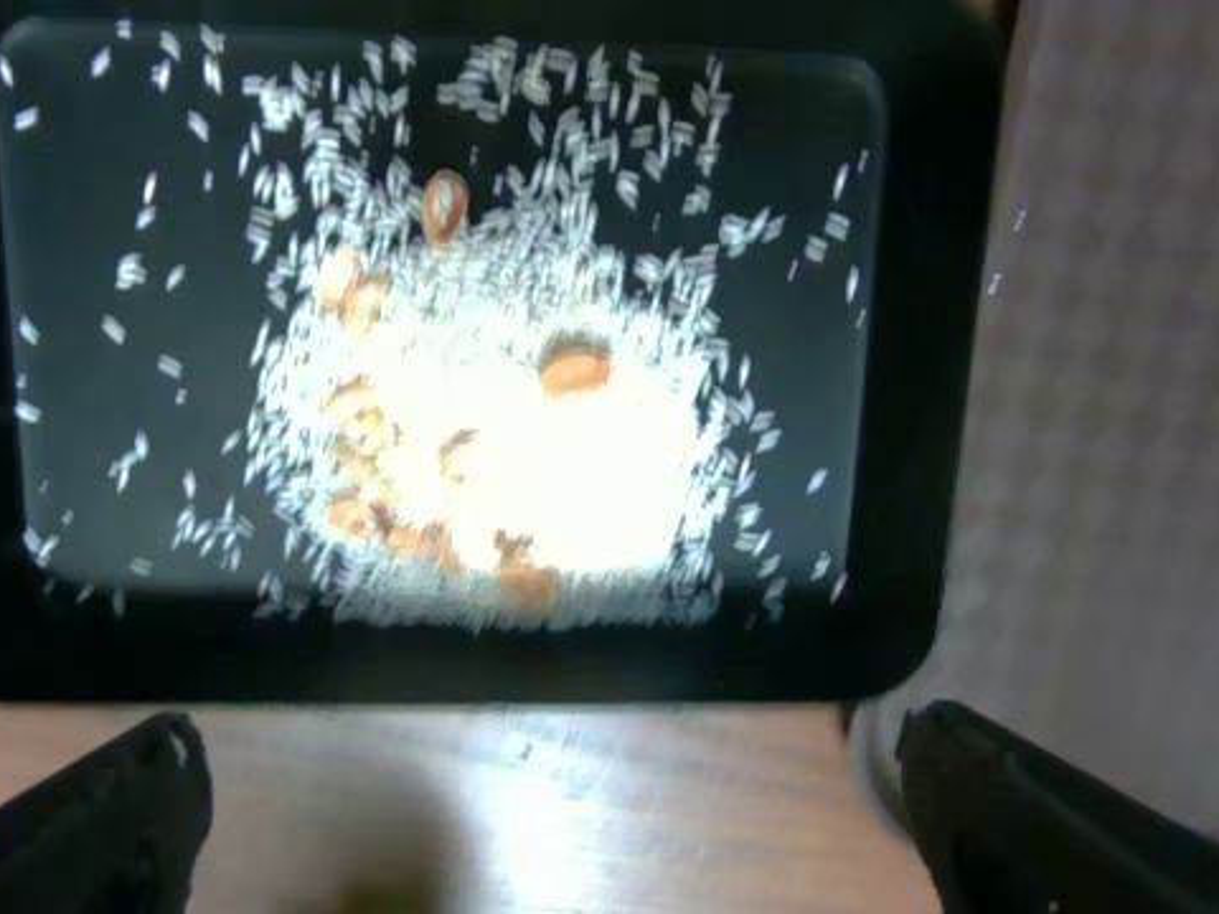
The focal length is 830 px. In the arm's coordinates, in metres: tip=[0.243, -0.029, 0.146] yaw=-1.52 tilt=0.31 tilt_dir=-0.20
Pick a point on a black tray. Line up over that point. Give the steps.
Black tray: pixel (1, 630)
Spot straight below the gripper: (503, 494)
Gap right in the image ~ -0.141 m
Gap up in the image ~ -0.036 m
Image right, in the arm's axes = (cos(yaw), sin(yaw)) = (cos(-1.52), sin(-1.52)) = (0.051, -0.999)
Image up, in the arm's axes = (-sin(yaw), cos(yaw)) = (0.999, 0.051)
Move = gap right * image right + gap up * image up = -0.141 * (0.051, -0.999) + (-0.036) * (0.999, 0.051) = (-0.043, 0.139) m
New position = tip + move = (0.243, -0.029) + (-0.043, 0.139) = (0.200, 0.110) m
Length of the move = sqrt((-0.043)**2 + 0.139**2) = 0.145 m
Already lined up (within 0.02 m)? 0.145 >= 0.02, so no
